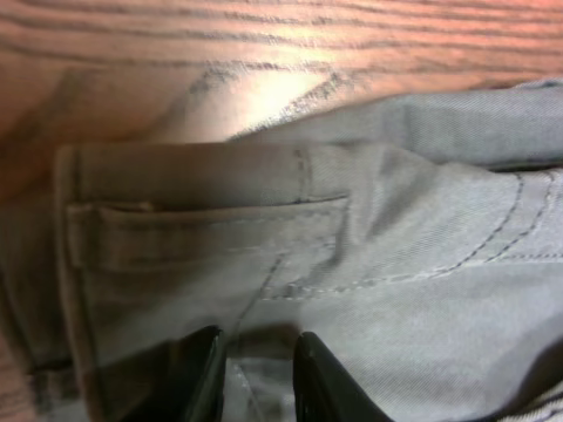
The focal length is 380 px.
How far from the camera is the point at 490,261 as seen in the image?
0.121 metres

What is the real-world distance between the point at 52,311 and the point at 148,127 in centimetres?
5.0

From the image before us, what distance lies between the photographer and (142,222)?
0.086 metres

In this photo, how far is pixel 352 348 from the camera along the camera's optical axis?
0.371ft

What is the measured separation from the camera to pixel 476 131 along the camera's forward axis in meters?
0.115

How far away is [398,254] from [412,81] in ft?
0.163

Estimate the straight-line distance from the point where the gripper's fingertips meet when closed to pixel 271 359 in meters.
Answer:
0.012

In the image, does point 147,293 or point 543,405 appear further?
point 543,405

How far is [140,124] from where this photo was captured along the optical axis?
0.303 feet

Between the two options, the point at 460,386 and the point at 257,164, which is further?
the point at 460,386

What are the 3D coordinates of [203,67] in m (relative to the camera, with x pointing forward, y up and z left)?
(0.094, 0.036, 0.020)

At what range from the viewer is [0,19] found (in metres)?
0.081

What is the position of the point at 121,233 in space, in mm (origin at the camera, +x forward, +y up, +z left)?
(85, -5, 37)

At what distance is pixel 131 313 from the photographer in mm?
91

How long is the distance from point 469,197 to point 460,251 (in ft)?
0.055

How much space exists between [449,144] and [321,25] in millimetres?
50

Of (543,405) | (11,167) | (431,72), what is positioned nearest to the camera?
(11,167)

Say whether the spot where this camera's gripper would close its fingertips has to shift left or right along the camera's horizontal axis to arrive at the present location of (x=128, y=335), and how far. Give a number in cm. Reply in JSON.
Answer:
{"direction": "left", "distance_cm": 3.2}

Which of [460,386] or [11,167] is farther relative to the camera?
[460,386]

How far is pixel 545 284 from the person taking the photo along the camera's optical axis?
0.132m

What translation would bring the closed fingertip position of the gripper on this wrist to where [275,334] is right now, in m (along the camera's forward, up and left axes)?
(0.009, 0.000, -0.004)

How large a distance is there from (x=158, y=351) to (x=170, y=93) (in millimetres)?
65

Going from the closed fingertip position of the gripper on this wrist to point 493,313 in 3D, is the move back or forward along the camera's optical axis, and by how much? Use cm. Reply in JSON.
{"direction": "forward", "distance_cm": 3.3}

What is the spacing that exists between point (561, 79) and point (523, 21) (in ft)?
0.074

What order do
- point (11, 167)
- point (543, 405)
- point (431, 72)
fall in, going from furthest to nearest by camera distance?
point (543, 405), point (431, 72), point (11, 167)

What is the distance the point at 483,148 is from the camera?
0.383ft

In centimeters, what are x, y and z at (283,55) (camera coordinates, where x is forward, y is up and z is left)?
(9.9, 4.0, 0.0)
